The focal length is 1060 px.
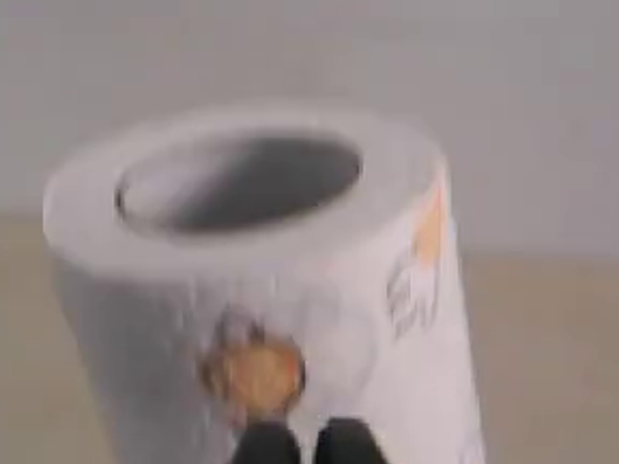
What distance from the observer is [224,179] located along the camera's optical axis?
0.235 metres

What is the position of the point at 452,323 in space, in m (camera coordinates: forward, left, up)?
(0.205, -0.028, -0.018)

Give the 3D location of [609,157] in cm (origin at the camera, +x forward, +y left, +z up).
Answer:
(57.8, -16.4, 4.1)

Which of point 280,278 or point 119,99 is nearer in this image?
point 280,278

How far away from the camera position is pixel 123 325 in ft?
0.614

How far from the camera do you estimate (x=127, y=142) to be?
0.788 feet

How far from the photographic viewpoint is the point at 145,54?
671 millimetres

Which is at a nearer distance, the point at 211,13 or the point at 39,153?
the point at 211,13

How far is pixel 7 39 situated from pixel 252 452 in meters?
0.654

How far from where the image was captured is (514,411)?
20.22 inches

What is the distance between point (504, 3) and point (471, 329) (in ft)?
0.581

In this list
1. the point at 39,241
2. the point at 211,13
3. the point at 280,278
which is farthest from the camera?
the point at 39,241

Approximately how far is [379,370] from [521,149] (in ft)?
1.398

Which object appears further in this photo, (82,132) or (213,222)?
(82,132)

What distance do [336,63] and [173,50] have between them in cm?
11.1

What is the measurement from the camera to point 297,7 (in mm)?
609

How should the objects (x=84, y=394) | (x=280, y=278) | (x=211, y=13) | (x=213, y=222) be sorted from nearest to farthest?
(x=280, y=278), (x=213, y=222), (x=84, y=394), (x=211, y=13)

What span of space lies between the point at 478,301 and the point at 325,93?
152 millimetres

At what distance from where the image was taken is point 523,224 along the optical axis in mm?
622

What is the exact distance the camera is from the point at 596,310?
0.584m

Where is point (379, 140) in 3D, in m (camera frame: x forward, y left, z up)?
(0.218, -0.014, 0.019)

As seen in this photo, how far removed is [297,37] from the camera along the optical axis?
61.9 cm

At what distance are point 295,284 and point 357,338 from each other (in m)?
0.017
